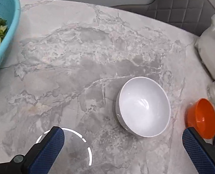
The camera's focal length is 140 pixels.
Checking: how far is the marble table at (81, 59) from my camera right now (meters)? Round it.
0.29
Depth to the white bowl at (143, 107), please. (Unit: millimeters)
296
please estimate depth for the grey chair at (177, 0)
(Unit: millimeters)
682
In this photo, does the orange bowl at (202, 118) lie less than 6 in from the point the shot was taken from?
no
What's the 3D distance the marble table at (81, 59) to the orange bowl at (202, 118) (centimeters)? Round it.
36
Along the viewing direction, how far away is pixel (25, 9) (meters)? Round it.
0.28
